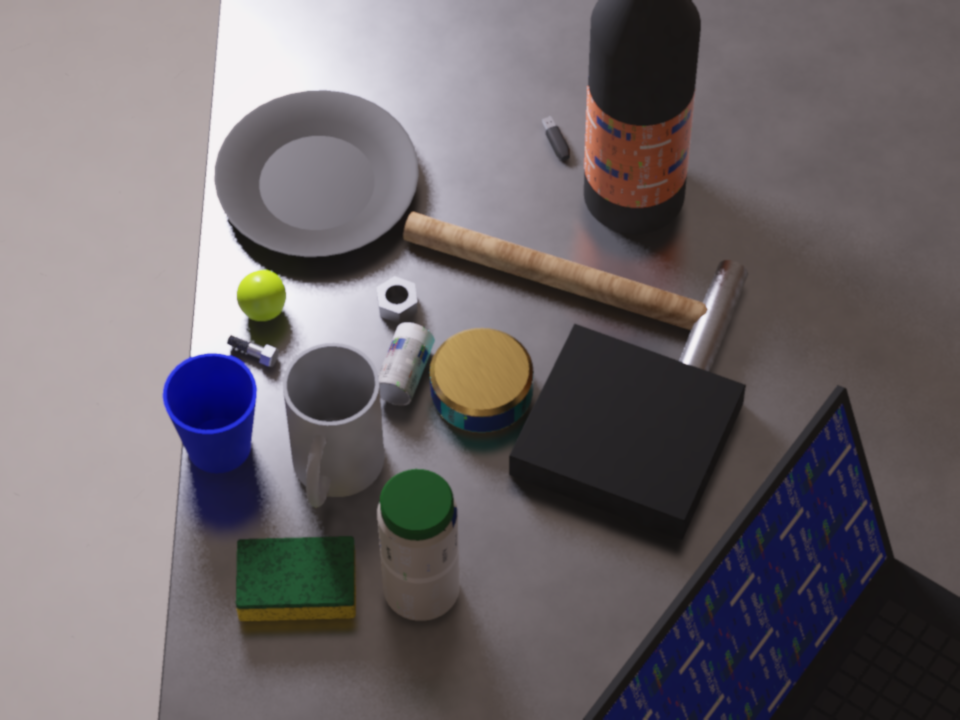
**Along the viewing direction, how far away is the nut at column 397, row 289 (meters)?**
roughly 2.37 metres

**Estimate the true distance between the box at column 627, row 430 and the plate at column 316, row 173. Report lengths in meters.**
roughly 0.38 metres

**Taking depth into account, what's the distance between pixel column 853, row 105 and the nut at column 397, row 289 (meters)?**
roughly 0.45 metres

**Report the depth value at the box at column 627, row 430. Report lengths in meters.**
roughly 2.27 metres

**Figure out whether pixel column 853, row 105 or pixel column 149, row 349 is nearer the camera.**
pixel column 853, row 105

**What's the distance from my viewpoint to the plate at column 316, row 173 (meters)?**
roughly 2.44 metres

